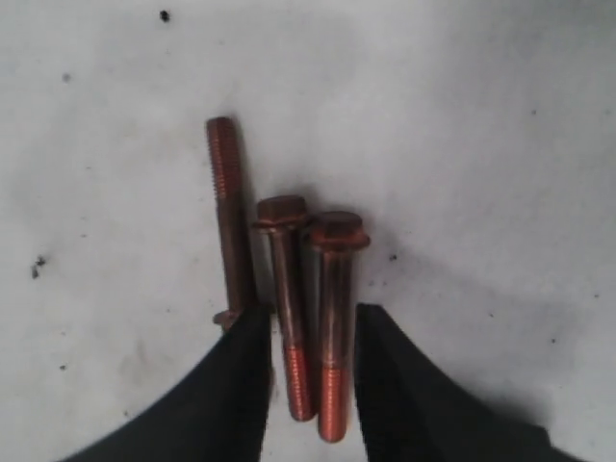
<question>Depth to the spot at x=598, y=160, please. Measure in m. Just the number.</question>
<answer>0.128</answer>
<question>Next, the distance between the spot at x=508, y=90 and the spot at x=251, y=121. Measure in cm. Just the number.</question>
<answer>7.7</answer>
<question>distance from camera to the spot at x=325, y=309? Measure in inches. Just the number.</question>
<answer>5.6</answer>
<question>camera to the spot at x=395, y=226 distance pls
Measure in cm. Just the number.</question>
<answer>14.5</answer>
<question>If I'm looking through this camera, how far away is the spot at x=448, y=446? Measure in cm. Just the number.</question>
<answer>6.2</answer>
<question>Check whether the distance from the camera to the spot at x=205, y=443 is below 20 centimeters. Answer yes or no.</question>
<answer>yes</answer>
